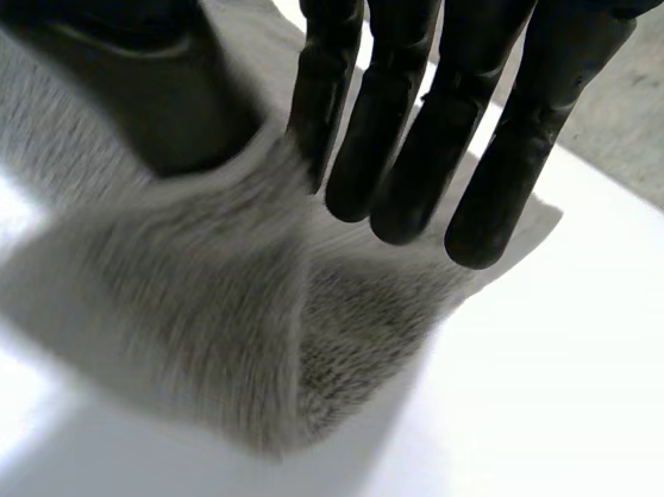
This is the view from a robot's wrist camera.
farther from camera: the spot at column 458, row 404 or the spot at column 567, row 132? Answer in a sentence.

Of the pair the spot at column 458, row 404 and the spot at column 567, row 132, the one farther out is the spot at column 567, row 132.

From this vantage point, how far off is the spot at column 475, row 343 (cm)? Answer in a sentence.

The spot at column 475, row 343 has a depth from the camera of 30.5 centimeters.

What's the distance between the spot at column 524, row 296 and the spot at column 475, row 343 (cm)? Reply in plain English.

Straight-line distance, the spot at column 524, row 296 to the spot at column 475, row 343: 7.5 centimeters.

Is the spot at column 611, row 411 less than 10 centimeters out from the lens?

No

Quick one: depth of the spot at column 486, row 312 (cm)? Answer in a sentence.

Measured from the camera, the spot at column 486, row 312 is 32.7 centimeters away.

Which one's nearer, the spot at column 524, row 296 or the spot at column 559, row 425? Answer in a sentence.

In the depth comparison of the spot at column 524, row 296 and the spot at column 559, row 425, the closer one is the spot at column 559, row 425.

